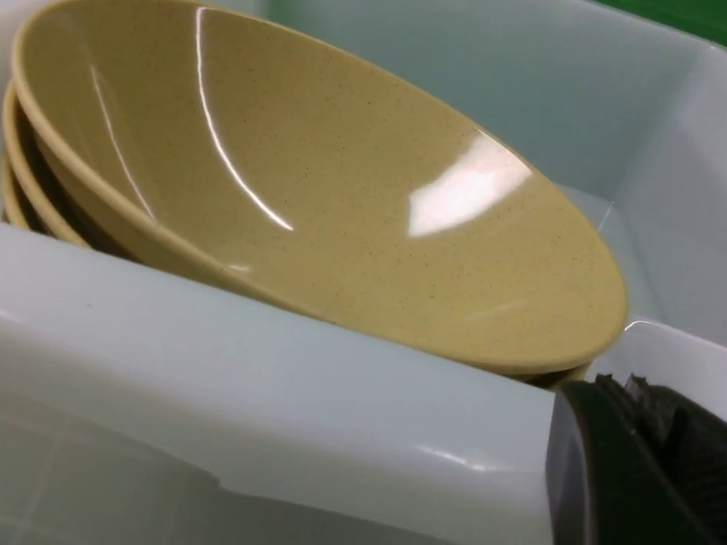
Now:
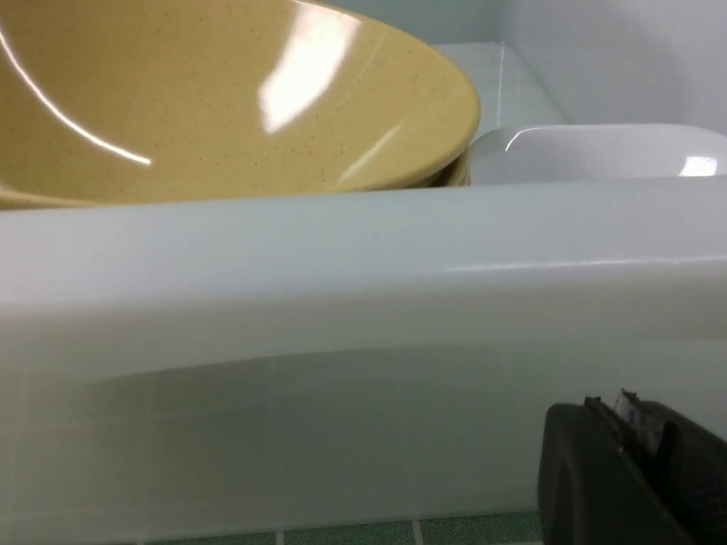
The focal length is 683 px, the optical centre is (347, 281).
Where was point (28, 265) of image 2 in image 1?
[218, 359]
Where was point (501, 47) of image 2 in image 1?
[609, 206]
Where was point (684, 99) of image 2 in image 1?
out of view
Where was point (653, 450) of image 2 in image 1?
on the gripper
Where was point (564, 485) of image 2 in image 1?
on the gripper
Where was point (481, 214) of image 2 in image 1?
hidden
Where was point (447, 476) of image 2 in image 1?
out of view
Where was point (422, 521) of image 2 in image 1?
out of view
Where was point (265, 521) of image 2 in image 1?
out of view
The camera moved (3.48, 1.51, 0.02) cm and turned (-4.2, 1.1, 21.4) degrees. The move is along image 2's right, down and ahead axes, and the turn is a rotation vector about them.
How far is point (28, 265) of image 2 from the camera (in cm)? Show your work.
Same point in image 1: (218, 359)
Lens distortion: small
Corrected for the turn = (218, 359) rotated by (4.2, -1.1, -21.4) degrees = (234, 354)
Parallax in x = 234 - 28 = 206 px
Pixels from centre = 234 - 347 = -113 px
Depth = (focal length × move right - pixels from centre × move ahead) / parallax = (683 × 3.48 - (-113) × 0.02) / 206 = (2376.84 - (-2.26)) / 206 = 2379.1 / 206 = 11.5 cm
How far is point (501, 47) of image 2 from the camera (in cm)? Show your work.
Same point in image 1: (609, 206)
Lens distortion: small
Corrected for the turn = (609, 206) rotated by (4.2, -1.1, -21.4) degrees = (543, 67)
Parallax in x = 543 - 501 = 42 px
Pixels from centre = 543 - 347 = 196 px
Depth = (focal length × move right - pixels from centre × move ahead) / parallax = (683 × 3.48 - 196 × 0.02) / 42 = (2376.84 - 3.92) / 42 = 2372.92 / 42 = 56.5 cm
